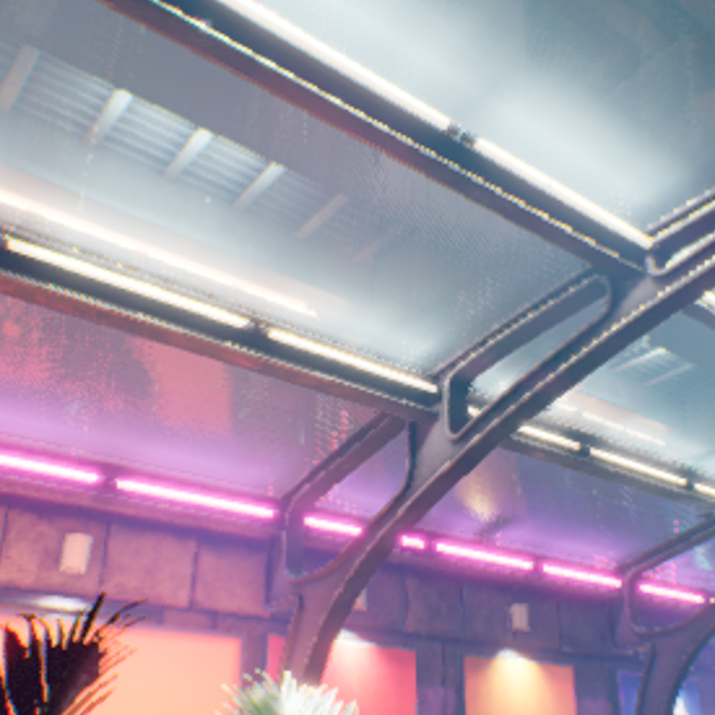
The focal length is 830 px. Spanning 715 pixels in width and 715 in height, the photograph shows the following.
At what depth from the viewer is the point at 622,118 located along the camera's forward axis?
1618 centimetres

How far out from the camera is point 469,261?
19.0 metres

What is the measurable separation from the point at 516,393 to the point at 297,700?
12.3ft

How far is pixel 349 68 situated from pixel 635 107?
12177mm

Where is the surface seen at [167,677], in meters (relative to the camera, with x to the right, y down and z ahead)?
(-2.28, 3.93, 10.19)

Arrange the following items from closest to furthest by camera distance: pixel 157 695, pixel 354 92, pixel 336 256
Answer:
pixel 354 92, pixel 157 695, pixel 336 256

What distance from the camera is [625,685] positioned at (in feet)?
49.5

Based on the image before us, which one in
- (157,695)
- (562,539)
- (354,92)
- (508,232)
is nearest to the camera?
(354,92)

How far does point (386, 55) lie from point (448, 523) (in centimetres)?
880

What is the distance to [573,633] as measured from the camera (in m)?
14.9

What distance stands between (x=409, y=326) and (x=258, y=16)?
15827mm

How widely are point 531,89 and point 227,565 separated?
11321mm

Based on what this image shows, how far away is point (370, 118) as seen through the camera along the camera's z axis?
5871 millimetres

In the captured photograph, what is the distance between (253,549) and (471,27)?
34.1ft

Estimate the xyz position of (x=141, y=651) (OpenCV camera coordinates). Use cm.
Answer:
(-257, 358, 1013)

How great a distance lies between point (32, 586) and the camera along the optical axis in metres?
9.95

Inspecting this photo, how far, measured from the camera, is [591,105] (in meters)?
17.4

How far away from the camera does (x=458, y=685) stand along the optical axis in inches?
509

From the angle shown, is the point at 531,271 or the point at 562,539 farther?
the point at 531,271

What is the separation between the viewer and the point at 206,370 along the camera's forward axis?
38.1 metres

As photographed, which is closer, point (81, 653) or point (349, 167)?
point (81, 653)

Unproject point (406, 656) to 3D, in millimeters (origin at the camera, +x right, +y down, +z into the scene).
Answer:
(795, 4595, 12490)

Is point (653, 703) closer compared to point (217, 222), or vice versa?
point (653, 703)
